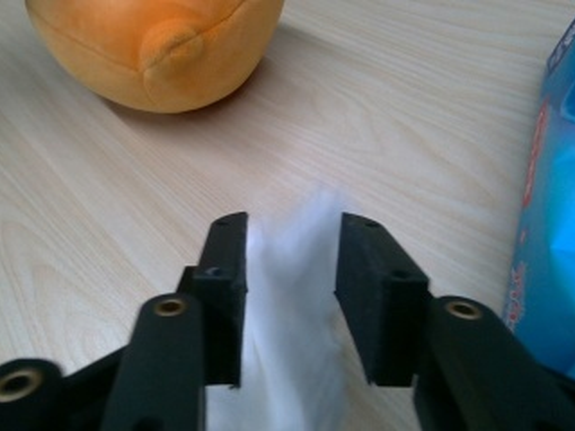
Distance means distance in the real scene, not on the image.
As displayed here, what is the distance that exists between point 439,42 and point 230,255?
0.23 m

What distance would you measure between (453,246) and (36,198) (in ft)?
0.72

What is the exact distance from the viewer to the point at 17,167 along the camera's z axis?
0.23 meters

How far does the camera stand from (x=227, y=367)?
7.8 centimetres

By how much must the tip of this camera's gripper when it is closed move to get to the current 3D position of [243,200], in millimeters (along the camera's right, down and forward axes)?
(-22, -14, 83)

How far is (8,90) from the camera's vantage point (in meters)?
0.28

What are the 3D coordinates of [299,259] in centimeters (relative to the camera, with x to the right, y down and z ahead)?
(0.5, 1.9, 17.3)

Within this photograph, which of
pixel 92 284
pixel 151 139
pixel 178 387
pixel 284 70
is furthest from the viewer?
pixel 284 70

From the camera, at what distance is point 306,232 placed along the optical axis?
0.18 meters

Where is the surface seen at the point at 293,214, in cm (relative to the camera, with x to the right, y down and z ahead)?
(0.3, 0.0, 18.8)

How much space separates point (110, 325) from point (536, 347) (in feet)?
0.51

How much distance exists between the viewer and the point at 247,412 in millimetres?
133

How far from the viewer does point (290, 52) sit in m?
0.26

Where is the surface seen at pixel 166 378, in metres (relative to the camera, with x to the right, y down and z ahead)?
(-0.017, 0.022, 0.052)

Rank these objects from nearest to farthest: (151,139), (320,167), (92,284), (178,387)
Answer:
(178,387) < (92,284) < (320,167) < (151,139)

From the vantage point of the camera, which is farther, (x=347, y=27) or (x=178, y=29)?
(x=347, y=27)

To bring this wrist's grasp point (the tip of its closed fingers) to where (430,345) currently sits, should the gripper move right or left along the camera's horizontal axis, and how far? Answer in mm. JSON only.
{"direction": "right", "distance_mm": 25}

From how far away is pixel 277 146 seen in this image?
215mm

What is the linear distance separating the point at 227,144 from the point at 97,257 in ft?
0.30

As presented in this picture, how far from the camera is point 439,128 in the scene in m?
0.21

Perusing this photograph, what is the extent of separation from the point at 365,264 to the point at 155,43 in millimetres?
154

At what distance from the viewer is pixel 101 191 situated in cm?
21.0

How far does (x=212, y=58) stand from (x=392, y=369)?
0.573 feet

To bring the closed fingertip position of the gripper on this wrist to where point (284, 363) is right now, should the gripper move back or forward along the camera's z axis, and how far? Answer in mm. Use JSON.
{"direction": "forward", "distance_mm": 25}

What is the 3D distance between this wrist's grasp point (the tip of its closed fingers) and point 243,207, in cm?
8.4

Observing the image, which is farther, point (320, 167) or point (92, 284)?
point (320, 167)

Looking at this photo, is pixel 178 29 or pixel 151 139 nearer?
pixel 178 29
